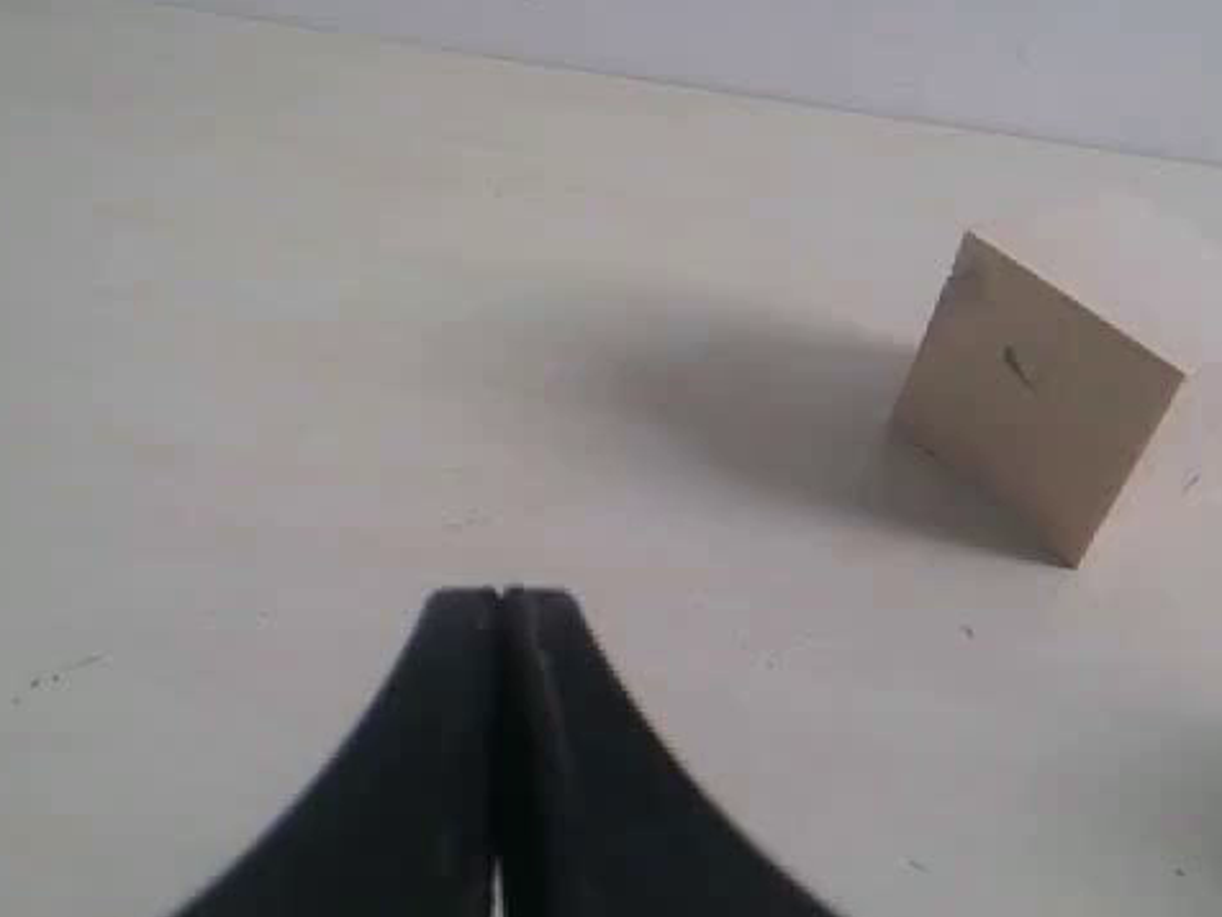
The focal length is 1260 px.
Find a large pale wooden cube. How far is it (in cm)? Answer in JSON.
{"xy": [1105, 366], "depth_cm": 37.1}
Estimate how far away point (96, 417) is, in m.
0.396
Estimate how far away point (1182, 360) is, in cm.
35.3
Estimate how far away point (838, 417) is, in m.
0.446
